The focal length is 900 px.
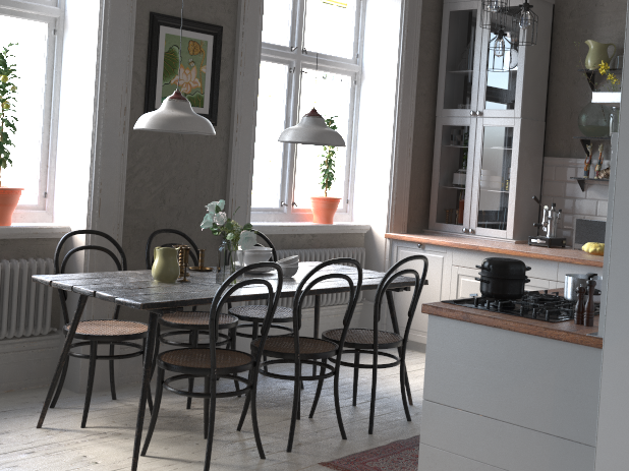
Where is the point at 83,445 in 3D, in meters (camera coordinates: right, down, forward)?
(-1.04, 0.95, 4.28)

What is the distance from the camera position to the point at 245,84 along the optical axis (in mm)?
5753

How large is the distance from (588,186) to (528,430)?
382cm

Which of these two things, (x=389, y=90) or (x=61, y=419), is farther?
(x=389, y=90)

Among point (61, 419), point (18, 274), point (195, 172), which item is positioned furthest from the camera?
point (195, 172)

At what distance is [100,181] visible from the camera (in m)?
5.12

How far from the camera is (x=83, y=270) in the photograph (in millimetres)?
5145

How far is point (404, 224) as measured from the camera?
22.9 ft

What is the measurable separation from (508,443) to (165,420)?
7.04 feet

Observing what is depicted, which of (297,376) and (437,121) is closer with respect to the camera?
(297,376)

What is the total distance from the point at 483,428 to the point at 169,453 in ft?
5.38

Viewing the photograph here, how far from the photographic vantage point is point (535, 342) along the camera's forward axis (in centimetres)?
303

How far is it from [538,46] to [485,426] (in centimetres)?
413

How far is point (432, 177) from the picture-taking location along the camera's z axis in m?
7.21

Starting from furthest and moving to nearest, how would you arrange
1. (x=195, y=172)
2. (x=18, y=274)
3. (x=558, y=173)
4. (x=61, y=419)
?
1. (x=558, y=173)
2. (x=195, y=172)
3. (x=18, y=274)
4. (x=61, y=419)

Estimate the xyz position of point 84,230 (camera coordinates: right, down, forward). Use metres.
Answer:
(-1.21, -0.03, 4.95)

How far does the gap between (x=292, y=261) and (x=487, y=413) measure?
189cm

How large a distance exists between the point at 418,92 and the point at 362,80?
45 centimetres

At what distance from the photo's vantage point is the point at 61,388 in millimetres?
4840

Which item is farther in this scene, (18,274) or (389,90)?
(389,90)

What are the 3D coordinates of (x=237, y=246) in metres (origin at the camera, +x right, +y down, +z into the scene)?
(-0.37, 0.05, 4.43)

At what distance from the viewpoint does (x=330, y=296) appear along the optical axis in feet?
21.9

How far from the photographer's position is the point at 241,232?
14.3ft
